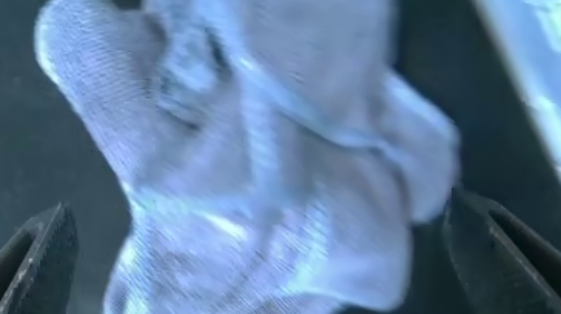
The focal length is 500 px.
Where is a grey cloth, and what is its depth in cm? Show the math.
Position in the image: (279, 148)
Endpoints: (119, 178), (428, 103)
Size in pixels = sqrt((428 - 119)^2 + (178 - 103)^2) = 318 px
Physical size ≈ 10.4 cm
Distance = focal length * physical size / size in pixels = 500 * 10.4 / 318 = 16.4 cm
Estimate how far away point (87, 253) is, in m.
0.21
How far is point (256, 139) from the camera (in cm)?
15.2
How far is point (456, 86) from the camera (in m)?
0.16
